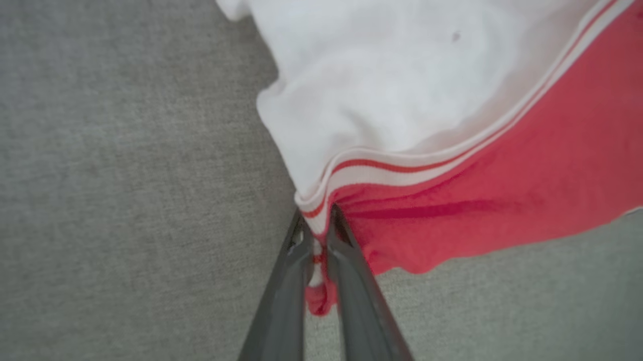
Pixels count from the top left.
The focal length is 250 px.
Query: How far back from the lens is the spot at (224,320)?
Result: 10.5 cm.
Query: how far apart the spot at (133,74) and the spot at (224,320)
Result: 10.3 cm.
Query: Compare the depth of the spot at (133,74) and the spot at (471,328); which is closer to the camera?
Result: The spot at (133,74).
Query: What's the depth to the spot at (208,262)?
Result: 9.9 cm.
